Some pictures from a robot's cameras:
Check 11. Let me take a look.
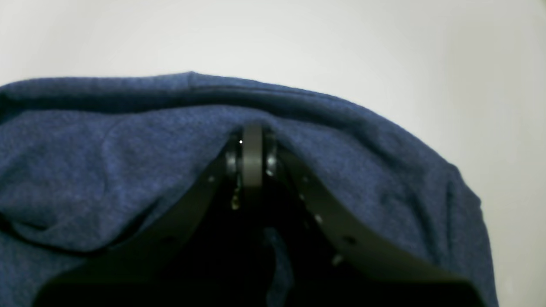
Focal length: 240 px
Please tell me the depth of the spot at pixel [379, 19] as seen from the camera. about 13.6 cm
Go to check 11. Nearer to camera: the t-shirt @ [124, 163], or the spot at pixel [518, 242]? the t-shirt @ [124, 163]
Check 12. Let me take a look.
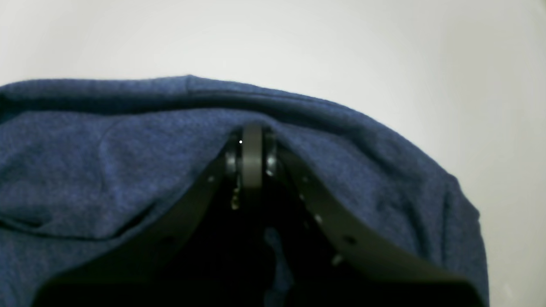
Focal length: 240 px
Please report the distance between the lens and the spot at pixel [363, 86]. about 12.9 cm
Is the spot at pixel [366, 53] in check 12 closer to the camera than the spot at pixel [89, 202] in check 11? no
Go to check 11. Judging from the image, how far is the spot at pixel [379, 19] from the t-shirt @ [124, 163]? about 15.5 cm
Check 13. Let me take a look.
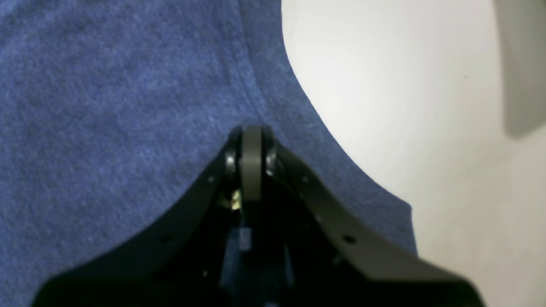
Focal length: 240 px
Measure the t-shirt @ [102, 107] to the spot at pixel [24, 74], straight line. about 4.1 cm
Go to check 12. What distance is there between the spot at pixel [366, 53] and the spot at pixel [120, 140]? about 13.1 cm
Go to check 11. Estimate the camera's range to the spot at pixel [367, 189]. about 11.9 cm
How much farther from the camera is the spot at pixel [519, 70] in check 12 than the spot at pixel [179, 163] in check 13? 2.1 cm
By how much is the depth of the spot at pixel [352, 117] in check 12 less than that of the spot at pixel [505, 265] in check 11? 2.1 cm
